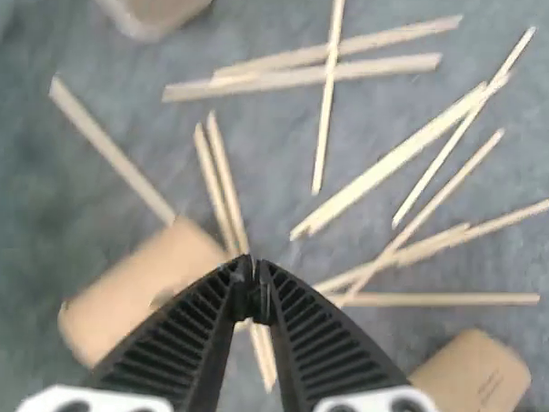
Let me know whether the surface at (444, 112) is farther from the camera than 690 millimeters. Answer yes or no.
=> no
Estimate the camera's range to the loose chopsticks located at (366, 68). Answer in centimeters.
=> 31.3 centimeters
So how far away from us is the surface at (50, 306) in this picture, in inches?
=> 10.8 inches
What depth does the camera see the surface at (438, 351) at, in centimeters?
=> 31.1 centimeters
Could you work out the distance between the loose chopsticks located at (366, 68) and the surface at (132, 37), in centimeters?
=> 17.1 centimeters
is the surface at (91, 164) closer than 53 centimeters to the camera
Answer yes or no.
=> yes
